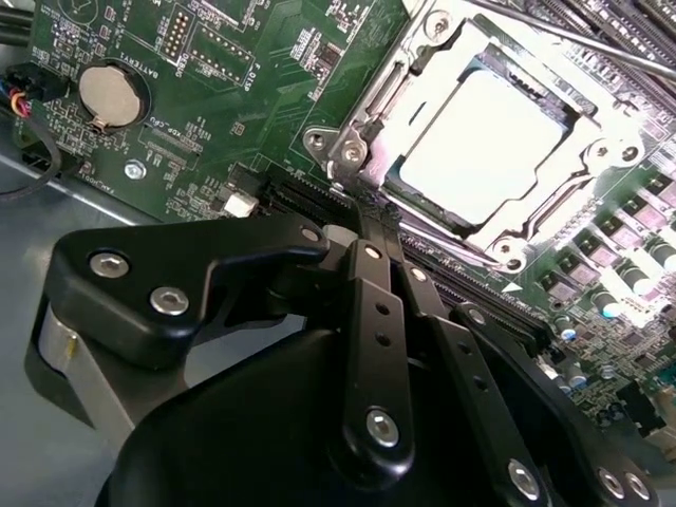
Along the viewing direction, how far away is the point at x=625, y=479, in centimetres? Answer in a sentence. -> The camera is separated from the point at x=625, y=479 by 7.8 cm.
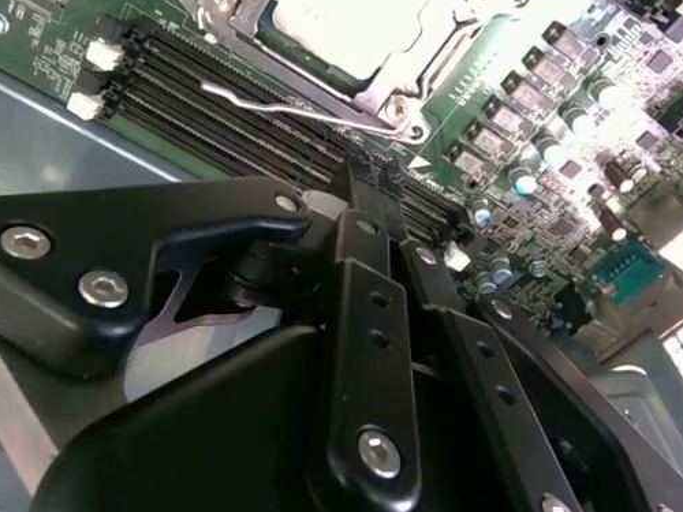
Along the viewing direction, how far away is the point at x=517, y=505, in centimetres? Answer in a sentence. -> The camera is separated from the point at x=517, y=505 by 6.6 cm.
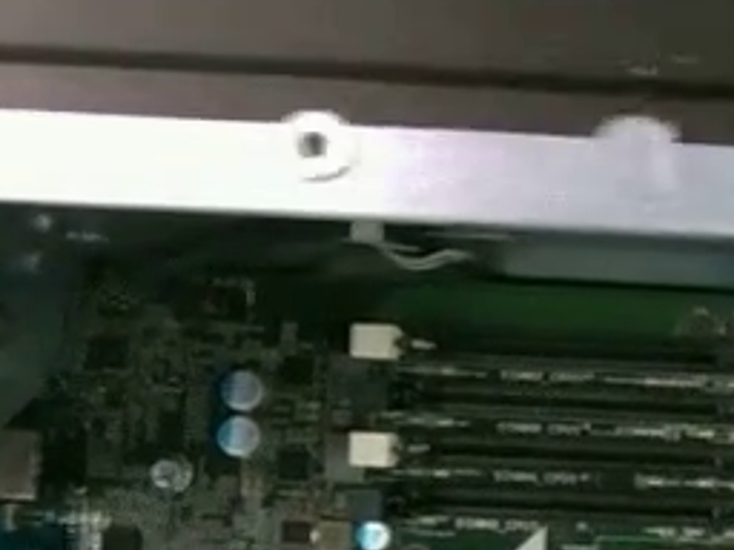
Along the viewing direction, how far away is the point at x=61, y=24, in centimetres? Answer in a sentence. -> The camera is separated from the point at x=61, y=24 by 8.4 cm.
